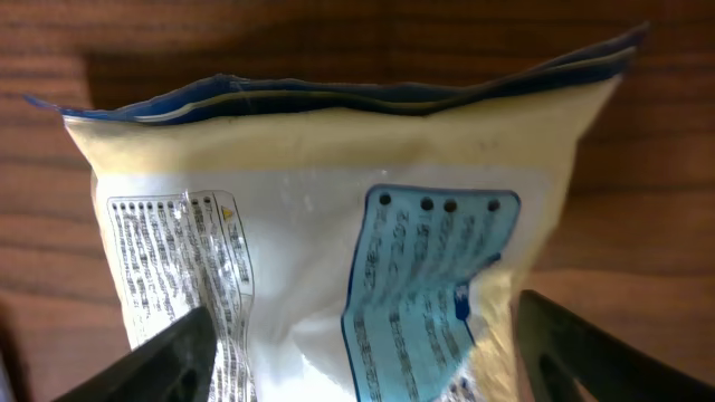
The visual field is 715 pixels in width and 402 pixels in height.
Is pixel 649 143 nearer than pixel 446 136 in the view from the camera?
No

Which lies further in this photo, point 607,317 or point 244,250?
point 607,317

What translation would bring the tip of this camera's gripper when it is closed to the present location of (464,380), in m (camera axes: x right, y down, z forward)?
(0.029, 0.013, 0.001)

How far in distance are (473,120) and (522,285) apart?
2.79 inches

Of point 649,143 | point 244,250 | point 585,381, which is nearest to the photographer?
point 585,381

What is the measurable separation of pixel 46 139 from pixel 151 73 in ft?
0.132

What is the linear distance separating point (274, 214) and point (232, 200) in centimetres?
1.0

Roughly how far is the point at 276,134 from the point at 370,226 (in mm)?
30

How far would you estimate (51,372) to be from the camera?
134mm

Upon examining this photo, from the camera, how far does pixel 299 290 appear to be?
86 mm

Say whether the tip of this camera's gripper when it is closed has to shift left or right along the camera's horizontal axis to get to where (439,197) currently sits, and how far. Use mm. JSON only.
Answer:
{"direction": "right", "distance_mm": 19}

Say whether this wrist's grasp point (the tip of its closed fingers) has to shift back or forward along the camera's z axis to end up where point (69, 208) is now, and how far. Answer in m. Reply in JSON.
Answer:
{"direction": "forward", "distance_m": 0.021}

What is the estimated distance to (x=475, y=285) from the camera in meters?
0.092

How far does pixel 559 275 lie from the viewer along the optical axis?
0.122 m

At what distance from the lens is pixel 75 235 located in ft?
0.390

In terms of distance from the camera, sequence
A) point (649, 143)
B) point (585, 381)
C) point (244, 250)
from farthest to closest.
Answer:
point (649, 143)
point (244, 250)
point (585, 381)

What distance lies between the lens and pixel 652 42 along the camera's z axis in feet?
0.335

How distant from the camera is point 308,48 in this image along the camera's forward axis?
10.3cm

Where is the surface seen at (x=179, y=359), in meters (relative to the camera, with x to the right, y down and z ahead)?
(-0.038, 0.035, 0.078)

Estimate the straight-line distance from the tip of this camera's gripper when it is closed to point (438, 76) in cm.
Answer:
7.5

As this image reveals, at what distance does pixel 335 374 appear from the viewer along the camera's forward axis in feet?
0.277

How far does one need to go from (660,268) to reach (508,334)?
6.3cm

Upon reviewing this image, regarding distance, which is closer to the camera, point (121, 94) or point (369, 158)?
point (369, 158)

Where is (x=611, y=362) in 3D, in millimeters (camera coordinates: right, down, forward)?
(43, 28, 61)

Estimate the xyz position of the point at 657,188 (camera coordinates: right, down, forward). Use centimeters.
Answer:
(9.6, -0.4, 11.4)

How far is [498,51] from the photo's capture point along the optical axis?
0.103 metres

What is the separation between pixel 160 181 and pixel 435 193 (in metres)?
0.064
